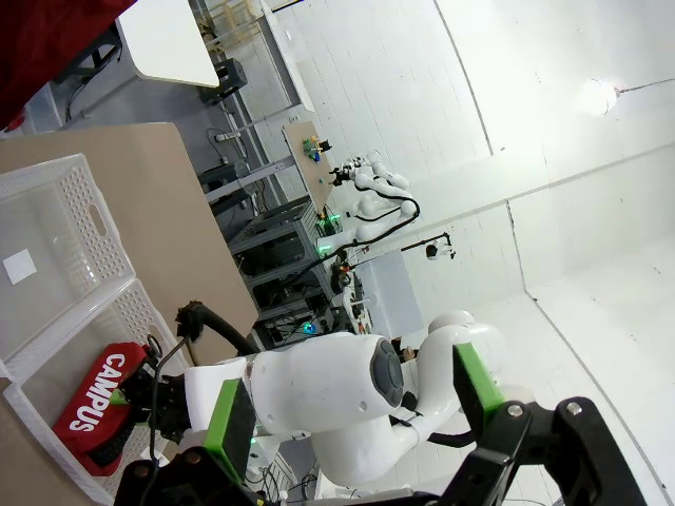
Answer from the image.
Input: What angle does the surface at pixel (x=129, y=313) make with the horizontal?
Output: Roughly 84°.
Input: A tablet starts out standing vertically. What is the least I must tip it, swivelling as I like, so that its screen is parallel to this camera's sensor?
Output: Roughly 11°.
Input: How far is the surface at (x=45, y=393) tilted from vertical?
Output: Roughly 89°.
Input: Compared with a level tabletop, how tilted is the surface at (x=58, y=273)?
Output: Roughly 1°.
